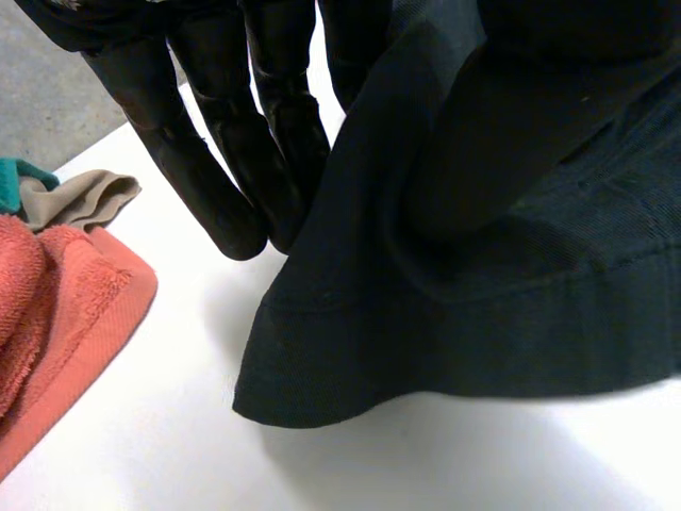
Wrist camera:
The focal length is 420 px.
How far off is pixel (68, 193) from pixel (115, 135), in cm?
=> 25.0
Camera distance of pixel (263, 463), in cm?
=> 13.9
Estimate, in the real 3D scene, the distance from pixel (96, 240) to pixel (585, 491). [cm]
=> 29.2
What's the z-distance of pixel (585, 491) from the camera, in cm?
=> 10.9
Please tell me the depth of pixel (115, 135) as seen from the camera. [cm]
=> 51.8
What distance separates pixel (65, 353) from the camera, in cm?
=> 19.2
